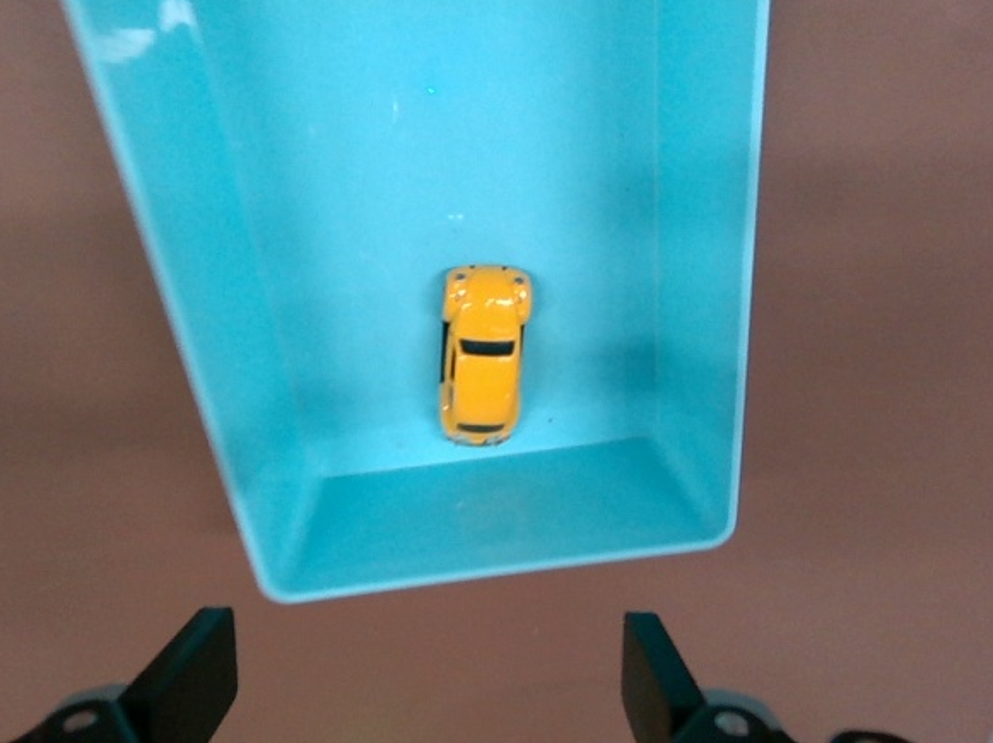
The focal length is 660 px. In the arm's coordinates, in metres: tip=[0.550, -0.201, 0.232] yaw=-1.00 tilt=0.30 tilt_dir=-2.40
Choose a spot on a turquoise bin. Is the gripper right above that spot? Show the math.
Turquoise bin: at (332, 137)
Going straight down, the gripper lands at: (433, 324)
Offset right in the image ≈ -0.049 m
Offset up in the image ≈ 0.104 m
Image right, in the arm's axes = (cos(yaw), sin(yaw)) = (cos(-1.00), sin(-1.00)) = (0.540, -0.841)
Image up, in the arm's axes = (-sin(yaw), cos(yaw)) = (0.841, 0.540)
Move = offset right × image right + offset up × image up = -0.049 × (0.540, -0.841) + 0.104 × (0.841, 0.540) = (0.061, 0.097) m
Target = tip + move = (0.550, -0.201) + (0.061, 0.097) = (0.611, -0.104) m
Length of the move = √(0.061² + 0.097²) = 0.115 m
Lined up (within 0.02 m)? 0.115 ≥ 0.02, so no
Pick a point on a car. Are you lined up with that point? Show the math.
Car: at (487, 298)
Going straight down, the gripper lands at: (433, 324)
Offset right in the image ≈ 0.029 m
Offset up in the image ≈ 0.023 m
Image right, in the arm's axes = (cos(yaw), sin(yaw)) = (cos(-1.00), sin(-1.00)) = (0.540, -0.841)
Image up, in the arm's axes = (-sin(yaw), cos(yaw)) = (0.841, 0.540)
Move = offset right × image right + offset up × image up = 0.029 × (0.540, -0.841) + 0.023 × (0.841, 0.540) = (0.035, -0.012) m
Target = tip + move = (0.550, -0.201) + (0.035, -0.012) = (0.585, -0.213) m
Length of the move = √(0.035² + (-0.012)²) = 0.037 m
Lined up (within 0.02 m)? 0.037 ≥ 0.02, so no
